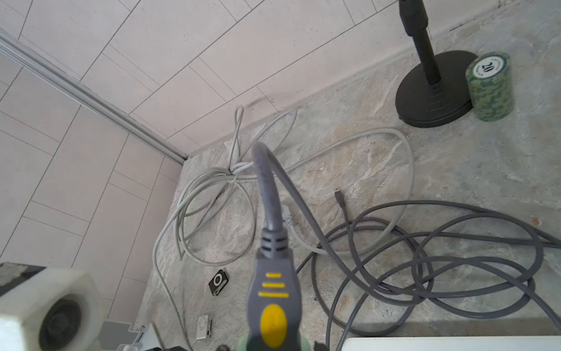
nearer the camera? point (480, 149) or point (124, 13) Point (480, 149)
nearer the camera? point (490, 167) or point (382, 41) Point (490, 167)
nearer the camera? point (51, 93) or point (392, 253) Point (392, 253)
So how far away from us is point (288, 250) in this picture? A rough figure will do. 0.08 metres
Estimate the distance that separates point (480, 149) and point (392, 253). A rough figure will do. 0.16 metres
